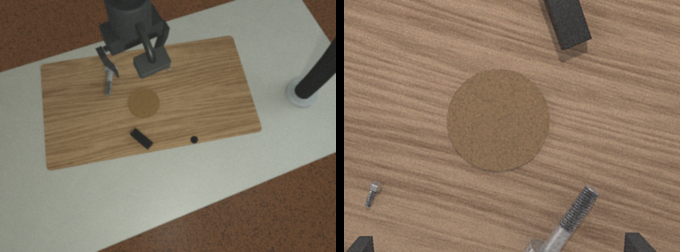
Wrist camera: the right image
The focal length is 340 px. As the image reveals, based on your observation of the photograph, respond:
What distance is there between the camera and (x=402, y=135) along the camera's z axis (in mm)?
308

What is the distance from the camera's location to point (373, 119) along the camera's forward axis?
0.303 metres

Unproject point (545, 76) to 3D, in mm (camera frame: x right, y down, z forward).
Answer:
(28, -43, 303)

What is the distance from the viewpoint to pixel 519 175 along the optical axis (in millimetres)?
322

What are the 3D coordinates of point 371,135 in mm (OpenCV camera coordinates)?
(-129, 9, 307)

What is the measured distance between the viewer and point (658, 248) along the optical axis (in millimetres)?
346

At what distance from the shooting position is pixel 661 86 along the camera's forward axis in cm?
30.9

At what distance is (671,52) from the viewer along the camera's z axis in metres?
0.303

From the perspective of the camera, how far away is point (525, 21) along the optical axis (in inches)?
11.47

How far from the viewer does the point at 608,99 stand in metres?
0.310

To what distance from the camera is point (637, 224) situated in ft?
1.111

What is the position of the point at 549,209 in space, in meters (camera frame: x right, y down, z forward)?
(0.036, 0.081, 0.331)
